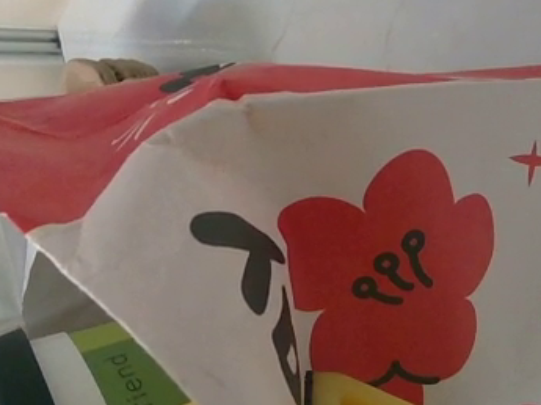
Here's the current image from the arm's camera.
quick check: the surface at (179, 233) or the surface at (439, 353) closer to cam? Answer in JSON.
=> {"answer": "surface at (179, 233)"}
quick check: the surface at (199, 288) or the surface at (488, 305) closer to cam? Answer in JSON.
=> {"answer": "surface at (199, 288)"}
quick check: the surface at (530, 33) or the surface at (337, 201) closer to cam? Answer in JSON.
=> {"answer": "surface at (337, 201)"}
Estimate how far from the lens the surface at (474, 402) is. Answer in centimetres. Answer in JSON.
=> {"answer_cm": 11.8}
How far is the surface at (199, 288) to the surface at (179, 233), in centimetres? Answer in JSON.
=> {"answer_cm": 0.7}
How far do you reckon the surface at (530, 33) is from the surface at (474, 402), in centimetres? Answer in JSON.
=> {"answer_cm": 22.8}
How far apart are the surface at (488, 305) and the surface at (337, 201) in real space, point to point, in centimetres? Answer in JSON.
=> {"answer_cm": 4.1}
